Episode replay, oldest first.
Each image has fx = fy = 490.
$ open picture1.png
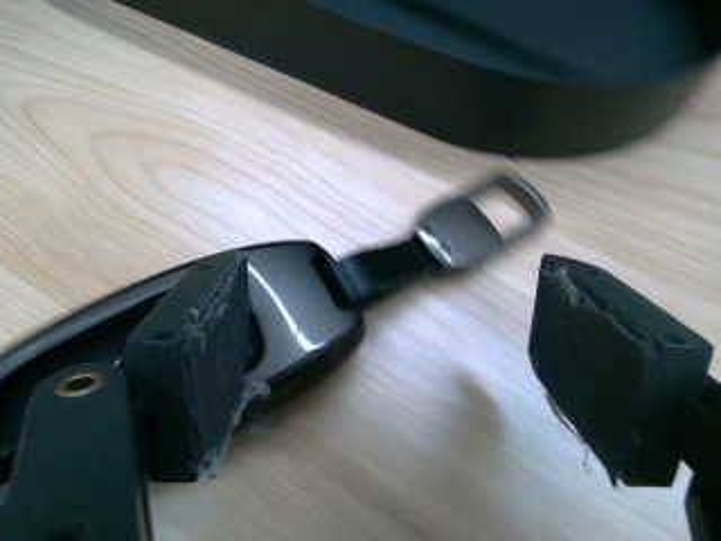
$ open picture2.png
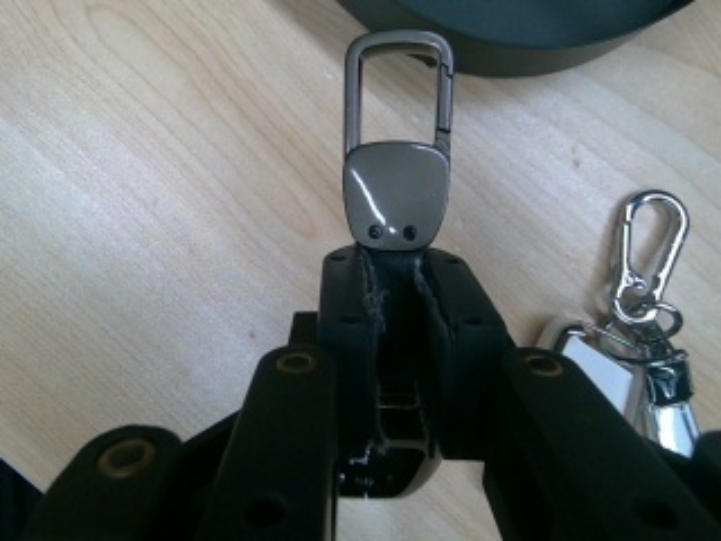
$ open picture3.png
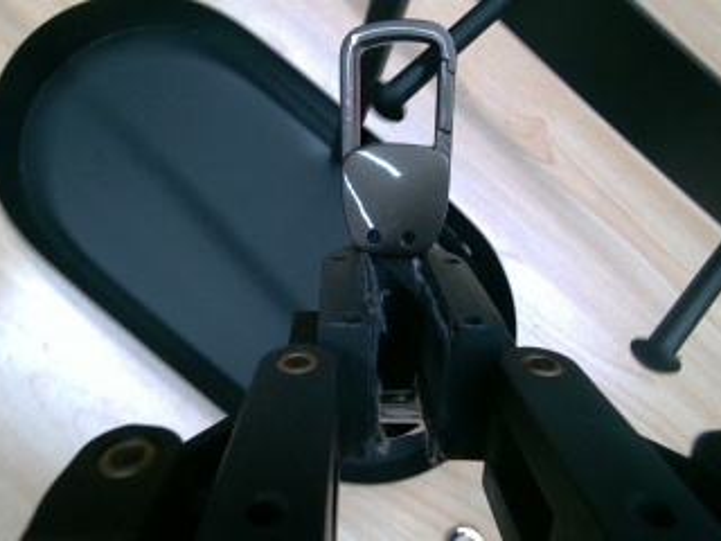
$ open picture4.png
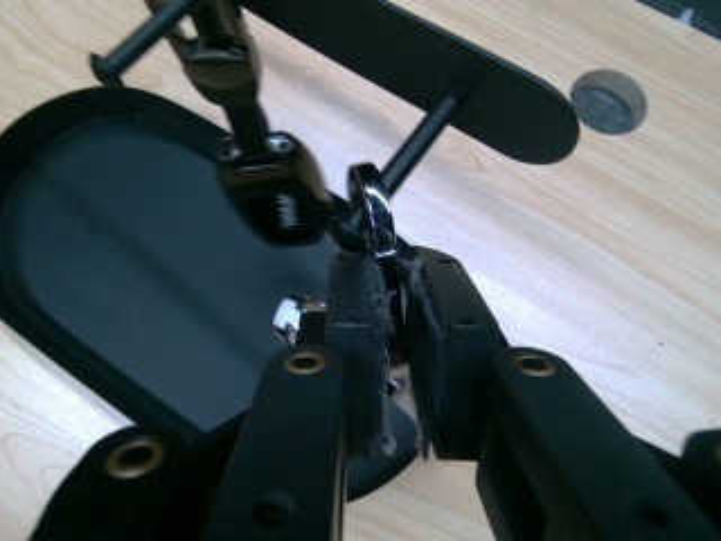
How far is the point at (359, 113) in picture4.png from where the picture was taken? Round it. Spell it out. thirty-two centimetres
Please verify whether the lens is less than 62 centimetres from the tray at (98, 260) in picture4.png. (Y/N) Y
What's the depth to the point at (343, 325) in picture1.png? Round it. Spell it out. eleven centimetres
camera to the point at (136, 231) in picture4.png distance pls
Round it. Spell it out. twenty-nine centimetres
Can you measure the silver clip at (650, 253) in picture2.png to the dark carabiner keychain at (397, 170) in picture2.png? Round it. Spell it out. twelve centimetres
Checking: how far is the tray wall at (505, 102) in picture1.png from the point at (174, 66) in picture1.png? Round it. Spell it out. eleven centimetres
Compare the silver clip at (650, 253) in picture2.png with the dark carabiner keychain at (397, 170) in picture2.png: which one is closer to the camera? the dark carabiner keychain
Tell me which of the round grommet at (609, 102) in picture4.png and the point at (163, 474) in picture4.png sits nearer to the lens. the point at (163, 474) in picture4.png
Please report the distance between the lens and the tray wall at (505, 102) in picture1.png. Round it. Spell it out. fourteen centimetres
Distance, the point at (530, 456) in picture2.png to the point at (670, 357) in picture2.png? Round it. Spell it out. thirteen centimetres
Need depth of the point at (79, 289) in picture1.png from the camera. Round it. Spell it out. twelve centimetres
